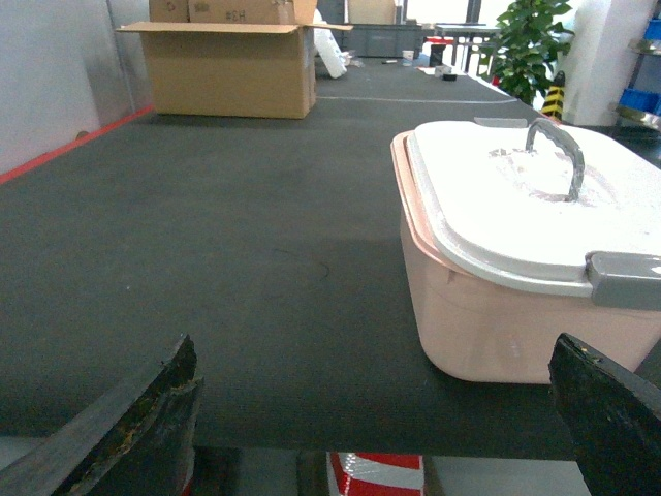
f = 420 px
1. Compute the depth of the box seen at 515,300 in camera coordinates.
[A] 63.3 centimetres [B] 29.4 centimetres [C] 20.1 centimetres [D] 43.2 centimetres
B
2. Compute the depth of the point at 218,421 in camera coordinates.
[A] 92.5 centimetres [B] 58.1 centimetres [C] 147.3 centimetres [D] 36.5 centimetres
D
3. Compute the depth of the point at 415,421 in camera coordinates.
[A] 36.3 centimetres [B] 18.3 centimetres [C] 71.8 centimetres [D] 9.3 centimetres
A
4. Compute the depth of the point at 534,311 in camera coordinates.
[A] 4.3 centimetres [B] 8.2 centimetres [C] 15.6 centimetres [D] 29.9 centimetres
D
5. Compute the depth of the point at 472,324 in camera coordinates.
[A] 59.5 centimetres [B] 16.8 centimetres [C] 31.6 centimetres [D] 8.9 centimetres
C
6. Compute the depth of the point at 451,331 in camera coordinates.
[A] 33.1 centimetres [B] 74.0 centimetres [C] 110.6 centimetres [D] 49.5 centimetres
A
7. Range to the point at 343,316?
[A] 23.7 centimetres [B] 44.8 centimetres
B
8. Estimate how far from the lens the point at 148,120 is.
[A] 33.8 centimetres [B] 120.6 centimetres [C] 63.8 centimetres [D] 227.8 centimetres
B
